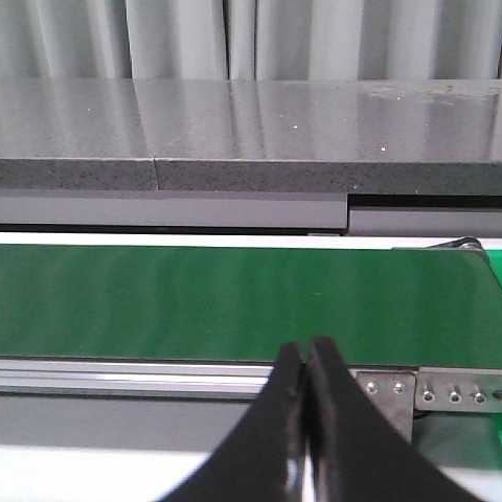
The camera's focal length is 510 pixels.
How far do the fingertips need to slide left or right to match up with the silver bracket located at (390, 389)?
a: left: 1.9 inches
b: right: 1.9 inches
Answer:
b
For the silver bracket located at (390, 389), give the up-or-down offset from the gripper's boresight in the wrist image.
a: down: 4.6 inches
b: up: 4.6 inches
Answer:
a
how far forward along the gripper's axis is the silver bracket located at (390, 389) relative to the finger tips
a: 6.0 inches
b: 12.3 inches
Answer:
a
